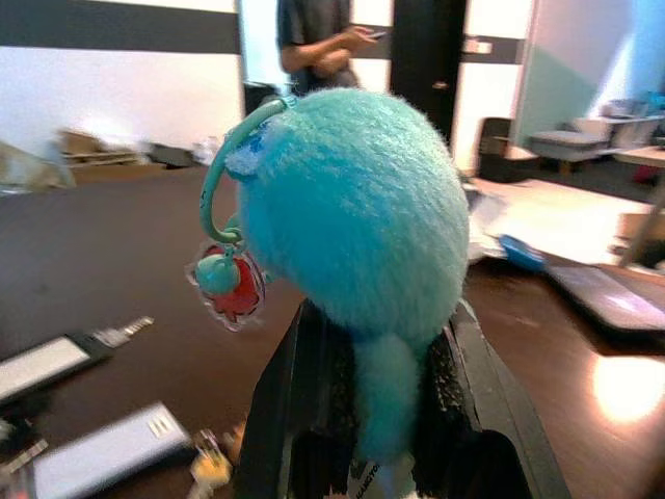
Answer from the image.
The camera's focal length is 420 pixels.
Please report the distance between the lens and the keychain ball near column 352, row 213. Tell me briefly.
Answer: The camera is 0.07 m from the keychain ball near column 352, row 213.
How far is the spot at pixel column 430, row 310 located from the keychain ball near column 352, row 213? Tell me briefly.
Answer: Just about 0.02 m.
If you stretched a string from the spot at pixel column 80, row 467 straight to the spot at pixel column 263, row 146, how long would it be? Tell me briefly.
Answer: They're about 0.28 m apart.
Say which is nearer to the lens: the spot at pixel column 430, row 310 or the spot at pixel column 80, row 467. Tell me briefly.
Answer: The spot at pixel column 430, row 310 is closer.
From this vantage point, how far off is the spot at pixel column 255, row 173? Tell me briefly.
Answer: 0.08 m.
